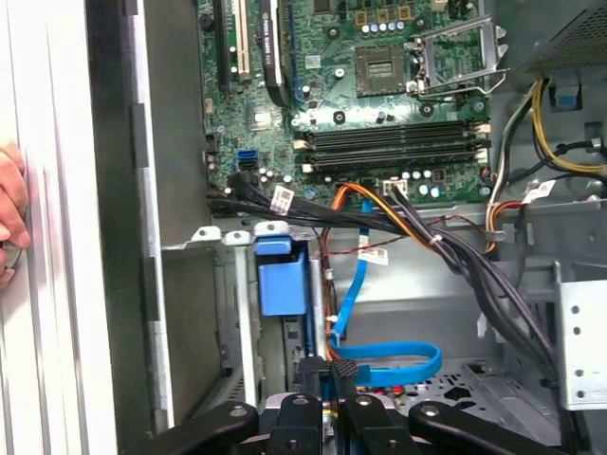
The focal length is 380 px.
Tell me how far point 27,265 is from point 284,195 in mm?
293

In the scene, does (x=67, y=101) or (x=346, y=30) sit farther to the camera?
(x=67, y=101)

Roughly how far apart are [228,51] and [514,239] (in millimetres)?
282

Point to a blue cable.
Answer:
(381, 376)

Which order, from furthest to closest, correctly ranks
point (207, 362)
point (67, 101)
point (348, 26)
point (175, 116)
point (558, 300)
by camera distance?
1. point (67, 101)
2. point (348, 26)
3. point (207, 362)
4. point (175, 116)
5. point (558, 300)

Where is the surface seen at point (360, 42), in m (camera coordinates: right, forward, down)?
(0.052, 0.326, -0.166)

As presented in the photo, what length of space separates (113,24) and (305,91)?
172mm

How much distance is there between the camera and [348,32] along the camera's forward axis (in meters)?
0.33

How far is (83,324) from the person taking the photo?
37.0 cm

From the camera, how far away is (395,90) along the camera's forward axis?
0.32 m

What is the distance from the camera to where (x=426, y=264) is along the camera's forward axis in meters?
0.34

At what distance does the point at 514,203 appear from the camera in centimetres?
28.7

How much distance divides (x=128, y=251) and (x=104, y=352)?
0.24m

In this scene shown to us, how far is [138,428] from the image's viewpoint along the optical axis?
0.18 m

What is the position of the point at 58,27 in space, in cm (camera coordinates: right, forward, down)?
(-24.1, 36.9, -20.3)

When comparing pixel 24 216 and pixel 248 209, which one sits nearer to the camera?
pixel 248 209

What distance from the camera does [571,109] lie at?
0.32 meters

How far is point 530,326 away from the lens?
22.0 cm
